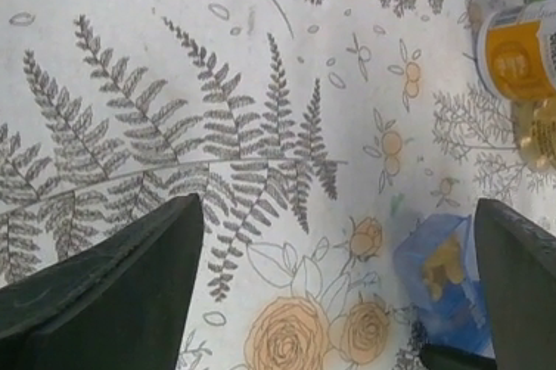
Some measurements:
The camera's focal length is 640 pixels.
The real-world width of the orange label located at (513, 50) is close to 2.8 centimeters.
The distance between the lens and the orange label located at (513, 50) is 31.2 centimeters.
